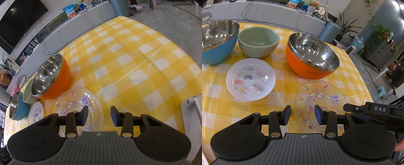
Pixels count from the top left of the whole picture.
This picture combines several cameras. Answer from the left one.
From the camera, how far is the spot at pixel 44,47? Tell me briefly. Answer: Maybe 1.314 meters.
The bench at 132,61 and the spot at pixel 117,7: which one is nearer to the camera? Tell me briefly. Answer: Looks like the bench at 132,61.
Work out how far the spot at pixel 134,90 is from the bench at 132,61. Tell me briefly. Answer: About 0.073 meters apart.
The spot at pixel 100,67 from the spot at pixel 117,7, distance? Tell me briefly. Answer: Around 1.341 meters.
